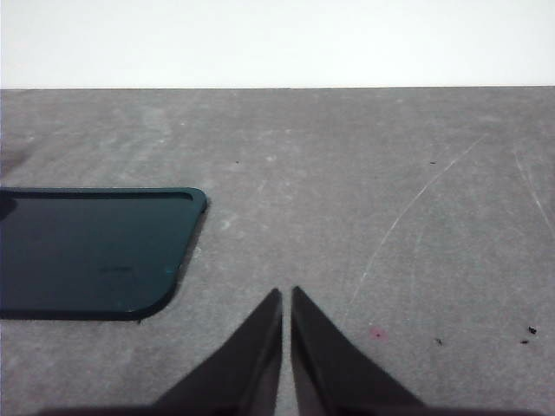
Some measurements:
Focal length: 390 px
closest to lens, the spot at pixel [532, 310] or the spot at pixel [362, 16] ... the spot at pixel [532, 310]
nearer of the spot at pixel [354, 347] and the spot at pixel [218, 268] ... the spot at pixel [354, 347]
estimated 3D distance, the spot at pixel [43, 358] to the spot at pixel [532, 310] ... 31.7 centimeters
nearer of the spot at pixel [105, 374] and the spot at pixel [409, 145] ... the spot at pixel [105, 374]
